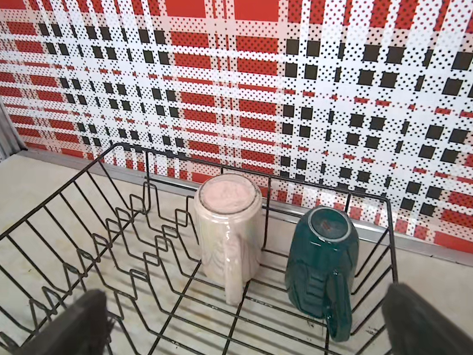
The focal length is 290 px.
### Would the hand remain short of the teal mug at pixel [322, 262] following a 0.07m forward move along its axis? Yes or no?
yes

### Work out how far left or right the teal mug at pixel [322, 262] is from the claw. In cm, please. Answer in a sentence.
Lining my fingers up with the teal mug at pixel [322, 262] takes a sideways move of 8.2cm to the right.

